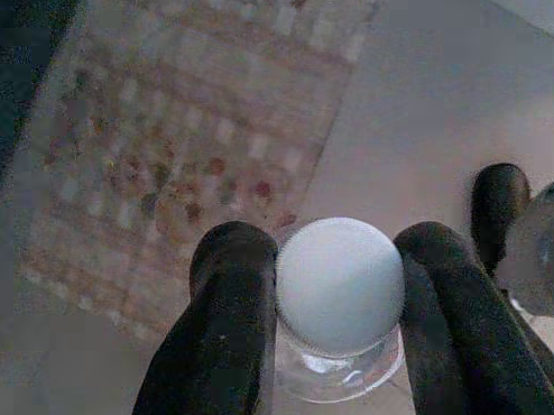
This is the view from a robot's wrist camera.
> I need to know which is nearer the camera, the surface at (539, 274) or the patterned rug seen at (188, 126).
The surface at (539, 274)
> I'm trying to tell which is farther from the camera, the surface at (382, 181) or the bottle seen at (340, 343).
The surface at (382, 181)
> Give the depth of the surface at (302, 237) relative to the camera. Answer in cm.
9.1cm
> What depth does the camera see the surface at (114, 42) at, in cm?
69.1cm
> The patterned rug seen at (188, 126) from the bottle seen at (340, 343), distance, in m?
0.627m
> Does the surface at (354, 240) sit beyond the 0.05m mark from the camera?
Yes
